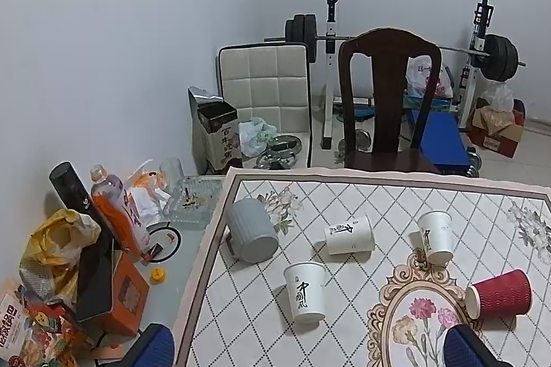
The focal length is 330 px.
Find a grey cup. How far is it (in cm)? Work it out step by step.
Position in the image: (250, 231)
Opposite edges: (240, 199), (261, 262)
Apparent size = √((261 - 240)² + (262 - 199)²) = 66 px
Real size ≈ 13.0 cm
Depth = focal length × real size / apparent size = 330 × 13.0 / 66 = 65.0 cm
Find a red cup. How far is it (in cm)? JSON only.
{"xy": [500, 293], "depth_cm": 49.0}
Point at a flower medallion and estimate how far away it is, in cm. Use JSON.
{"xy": [424, 343], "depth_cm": 51.5}
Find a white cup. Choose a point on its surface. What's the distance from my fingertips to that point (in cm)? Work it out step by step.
Where the fingertips would meet: pixel (305, 315), depth ≈ 13.1 cm
White cup: pixel (350, 235), depth ≈ 60.6 cm
Ahead = object depth - fingertip depth = 60.6 - 13.1 = 47.5 cm
Right of the fingertips ≈ 8.3 cm
Down from the fingertips ≈ -2.3 cm
Straight-line distance = √(ahead² + right² + down²) = √(47.5² + 8.3² + (-2.3)²) = 48.3 cm
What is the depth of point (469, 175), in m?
1.77
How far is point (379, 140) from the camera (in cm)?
136.8
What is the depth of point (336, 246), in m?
0.61
